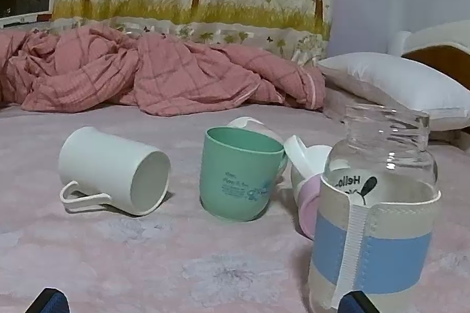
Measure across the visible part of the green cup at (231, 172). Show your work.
Physical size ≈ 8.0 cm
Opposite edges: (201, 168), (275, 180)
Size in the image = √((275 − 201)² + (180 − 168)²) = 75 px
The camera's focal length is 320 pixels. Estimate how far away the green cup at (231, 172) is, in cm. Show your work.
Depth = focal length × physical size ÷ size in the image = 320 × 8.0 ÷ 75 = 34.1 cm
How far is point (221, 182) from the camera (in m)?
0.329
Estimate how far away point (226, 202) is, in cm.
33.7
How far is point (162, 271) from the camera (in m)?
0.242
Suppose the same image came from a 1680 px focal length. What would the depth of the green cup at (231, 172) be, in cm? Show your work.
Depth = focal length × physical size ÷ size in the image = 1680 × 8.0 ÷ 75 = 179.2 cm
